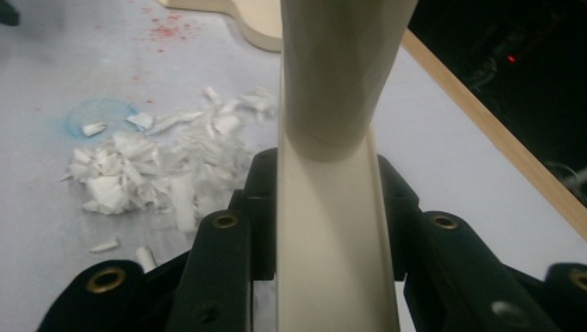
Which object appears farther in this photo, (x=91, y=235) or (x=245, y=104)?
(x=245, y=104)

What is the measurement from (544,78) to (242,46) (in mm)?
1698

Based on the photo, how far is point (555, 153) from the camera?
1.370m

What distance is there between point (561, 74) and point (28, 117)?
73.25 inches

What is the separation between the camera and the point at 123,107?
0.747 ft

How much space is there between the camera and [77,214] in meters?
0.173

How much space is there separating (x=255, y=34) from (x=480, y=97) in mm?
1757

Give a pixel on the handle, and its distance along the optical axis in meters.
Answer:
[326,228], 0.076 meters

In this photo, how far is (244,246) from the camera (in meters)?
0.064

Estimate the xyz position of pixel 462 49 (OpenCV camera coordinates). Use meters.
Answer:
(0.838, -0.580, 1.487)

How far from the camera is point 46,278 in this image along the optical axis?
151 millimetres

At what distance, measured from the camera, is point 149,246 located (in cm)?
17.4

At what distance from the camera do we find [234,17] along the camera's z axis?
0.339 meters

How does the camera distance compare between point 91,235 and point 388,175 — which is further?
point 91,235

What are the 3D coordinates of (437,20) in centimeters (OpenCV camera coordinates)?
(63.7, -64.7, 132.7)

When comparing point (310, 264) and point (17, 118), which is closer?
point (310, 264)

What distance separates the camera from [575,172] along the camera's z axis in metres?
1.295

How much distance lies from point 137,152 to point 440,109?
33.7cm
